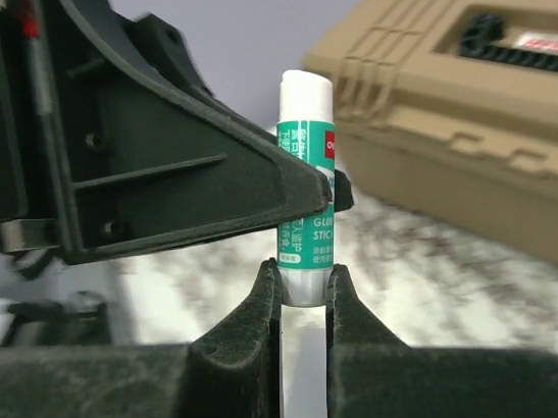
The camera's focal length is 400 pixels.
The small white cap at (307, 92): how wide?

Approximately 1.7 centimetres.

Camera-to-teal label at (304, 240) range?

Approximately 12.7 centimetres.

